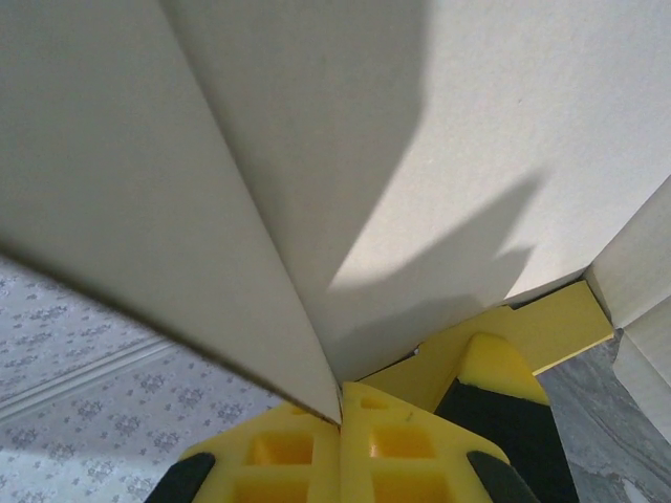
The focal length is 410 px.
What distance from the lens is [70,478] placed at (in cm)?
76.1

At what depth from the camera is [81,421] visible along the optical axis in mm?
799

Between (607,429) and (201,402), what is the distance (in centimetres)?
73.2

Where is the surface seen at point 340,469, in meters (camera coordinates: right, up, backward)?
(0.000, -0.032, -0.060)

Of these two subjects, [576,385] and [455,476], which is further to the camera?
[576,385]

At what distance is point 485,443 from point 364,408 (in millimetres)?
24

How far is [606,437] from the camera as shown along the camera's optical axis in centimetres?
23.7

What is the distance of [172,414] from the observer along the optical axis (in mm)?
795

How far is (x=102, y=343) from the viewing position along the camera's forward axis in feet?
2.48

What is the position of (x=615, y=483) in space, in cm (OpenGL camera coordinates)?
(17.1, -14.2, -24.9)

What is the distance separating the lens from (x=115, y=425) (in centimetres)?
79.3

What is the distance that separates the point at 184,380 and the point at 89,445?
20.8 centimetres

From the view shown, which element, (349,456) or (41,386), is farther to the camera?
(41,386)

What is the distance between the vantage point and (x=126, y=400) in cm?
81.0

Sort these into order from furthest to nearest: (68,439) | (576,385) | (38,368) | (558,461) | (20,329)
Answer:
(68,439), (38,368), (20,329), (576,385), (558,461)

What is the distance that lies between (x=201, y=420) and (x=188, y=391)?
64 millimetres

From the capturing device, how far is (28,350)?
66.9 centimetres
